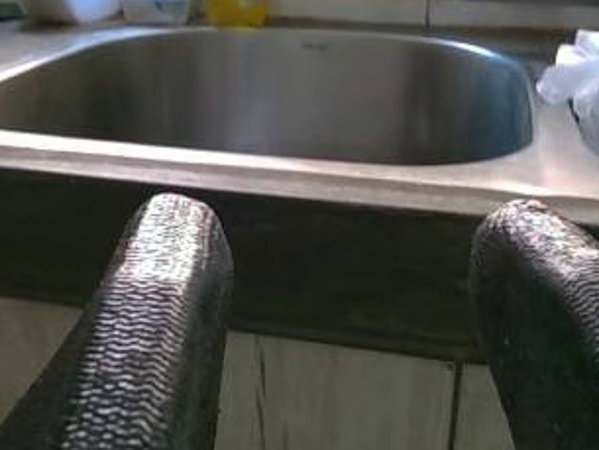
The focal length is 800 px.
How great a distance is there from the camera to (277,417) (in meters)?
0.495

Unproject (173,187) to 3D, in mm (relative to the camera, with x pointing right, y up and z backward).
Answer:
(-68, 21, -428)

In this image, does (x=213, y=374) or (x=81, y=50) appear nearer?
(x=213, y=374)

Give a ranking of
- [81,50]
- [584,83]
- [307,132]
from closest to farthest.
[584,83] → [81,50] → [307,132]

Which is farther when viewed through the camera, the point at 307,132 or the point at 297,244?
the point at 307,132

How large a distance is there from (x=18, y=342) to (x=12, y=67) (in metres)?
0.301

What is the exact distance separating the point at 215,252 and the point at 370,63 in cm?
82.1

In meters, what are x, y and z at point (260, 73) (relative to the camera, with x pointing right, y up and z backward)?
(-0.046, 0.177, -0.920)

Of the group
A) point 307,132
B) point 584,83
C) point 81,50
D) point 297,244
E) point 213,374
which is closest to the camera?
point 213,374

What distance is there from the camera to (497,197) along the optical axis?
1.360 feet

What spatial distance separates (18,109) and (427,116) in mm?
424

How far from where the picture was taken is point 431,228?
1.323 feet

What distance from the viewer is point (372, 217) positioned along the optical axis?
1.340 ft

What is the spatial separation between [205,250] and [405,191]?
0.341 m

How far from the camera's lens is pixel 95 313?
0.073 meters

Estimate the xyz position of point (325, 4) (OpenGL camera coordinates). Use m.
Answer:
(0.030, 0.264, -0.938)

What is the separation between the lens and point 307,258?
1.398 feet

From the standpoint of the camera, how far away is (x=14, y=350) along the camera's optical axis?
1.745ft

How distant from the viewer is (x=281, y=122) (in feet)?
3.079

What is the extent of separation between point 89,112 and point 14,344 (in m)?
0.344

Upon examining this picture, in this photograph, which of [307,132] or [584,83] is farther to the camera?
[307,132]

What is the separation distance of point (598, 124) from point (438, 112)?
0.300 m

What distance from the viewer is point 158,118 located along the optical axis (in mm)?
904
